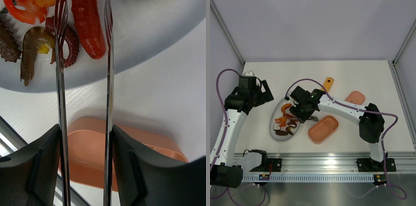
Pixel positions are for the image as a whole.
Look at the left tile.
- What is the forward (approach-axis) distance from the jaw tips to the dark red curl near <71, 43> in inches? Round it. Return JSON.
- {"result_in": 4}
- Is the fingertip distance to the red sausage near <88, 25> shorter than 2 in? Return JSON.
- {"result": false}
